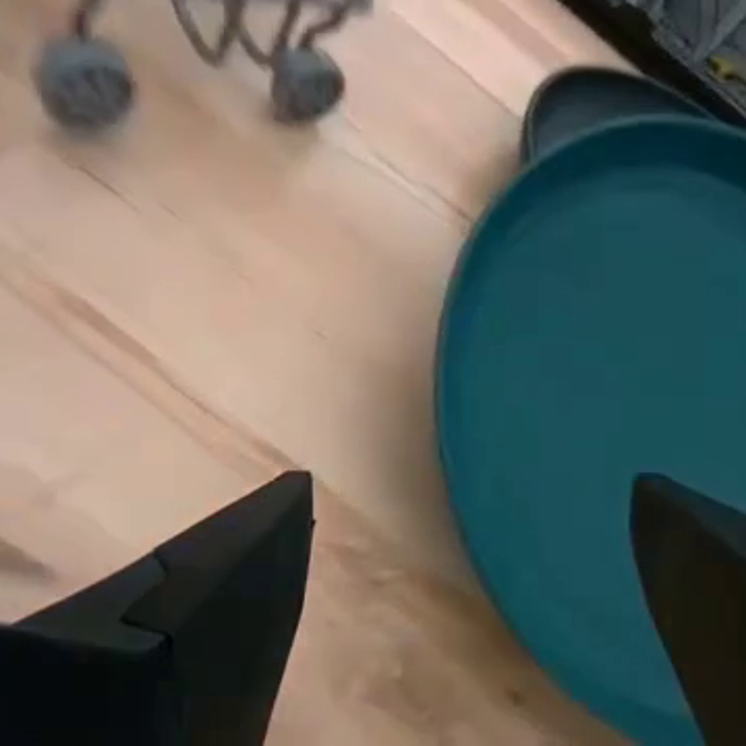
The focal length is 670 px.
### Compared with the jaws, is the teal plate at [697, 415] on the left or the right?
right

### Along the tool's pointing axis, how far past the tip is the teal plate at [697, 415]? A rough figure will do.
around 11 centimetres

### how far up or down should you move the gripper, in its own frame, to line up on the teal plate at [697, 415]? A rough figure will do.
3 centimetres down

